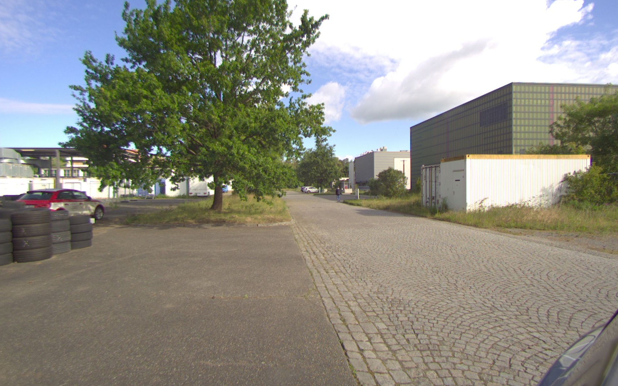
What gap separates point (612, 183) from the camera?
593 inches

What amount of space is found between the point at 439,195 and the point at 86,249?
1599 cm

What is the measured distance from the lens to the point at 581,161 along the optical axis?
15.7m

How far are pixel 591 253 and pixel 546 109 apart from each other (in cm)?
2937

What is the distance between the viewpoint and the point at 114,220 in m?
15.0

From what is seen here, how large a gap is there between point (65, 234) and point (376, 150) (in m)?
69.0

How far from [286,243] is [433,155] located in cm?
4152

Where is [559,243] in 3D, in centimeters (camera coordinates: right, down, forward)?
(612, 118, 827)

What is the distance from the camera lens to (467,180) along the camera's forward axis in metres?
15.2

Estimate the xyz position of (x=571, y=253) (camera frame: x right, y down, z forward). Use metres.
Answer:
(5.55, 1.23, 7.18)

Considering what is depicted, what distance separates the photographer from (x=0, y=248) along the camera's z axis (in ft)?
21.3

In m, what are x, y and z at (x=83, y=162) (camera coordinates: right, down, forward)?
(-9.81, -1.29, 14.38)

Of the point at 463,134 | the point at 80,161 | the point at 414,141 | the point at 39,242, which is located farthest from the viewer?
the point at 414,141

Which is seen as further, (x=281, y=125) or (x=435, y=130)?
(x=435, y=130)

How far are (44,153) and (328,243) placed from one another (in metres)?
58.0

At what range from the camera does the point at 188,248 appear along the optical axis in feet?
26.9

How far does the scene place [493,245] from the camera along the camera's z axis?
27.1 ft

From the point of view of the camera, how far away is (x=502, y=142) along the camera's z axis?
32031mm

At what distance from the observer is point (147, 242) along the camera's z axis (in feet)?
29.9

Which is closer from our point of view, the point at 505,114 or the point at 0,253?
the point at 0,253

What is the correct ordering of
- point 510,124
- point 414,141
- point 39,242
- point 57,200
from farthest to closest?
point 414,141 → point 510,124 → point 57,200 → point 39,242

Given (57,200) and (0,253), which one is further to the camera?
(57,200)

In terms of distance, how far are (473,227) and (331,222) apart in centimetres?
541
